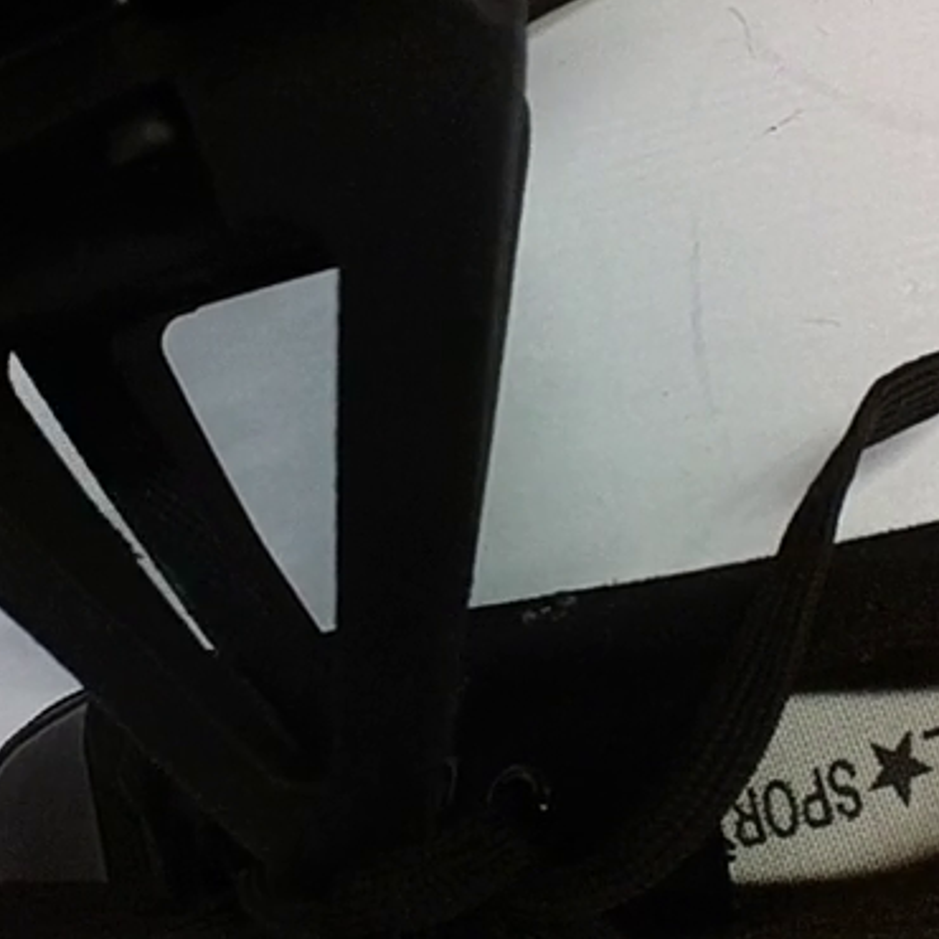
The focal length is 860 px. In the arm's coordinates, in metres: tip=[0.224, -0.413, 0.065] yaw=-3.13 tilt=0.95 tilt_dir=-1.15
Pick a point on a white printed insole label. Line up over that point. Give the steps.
White printed insole label: at (925, 770)
Spot straight below the gripper: (422, 862)
Error right in the image ~ 0.060 m
Error up in the image ~ 0.005 m
Image right, in the arm's axes = (cos(yaw), sin(yaw)) = (cos(-3.13), sin(-3.13)) = (-1.000, -0.012)
Image up, in the arm's axes = (-sin(yaw), cos(yaw)) = (0.012, -1.000)
Move = error right * image right + error up * image up = 0.060 * (-1.000, -0.012) + 0.005 * (0.012, -1.000) = (-0.060, -0.006) m
Target = tip + move = (0.224, -0.413) + (-0.060, -0.006) = (0.164, -0.419) m
Distance to move = sqrt((-0.060)**2 + (-0.006)**2) = 0.060 m
Lined up before the move (within 0.02 m)? 0.060 >= 0.02, so no
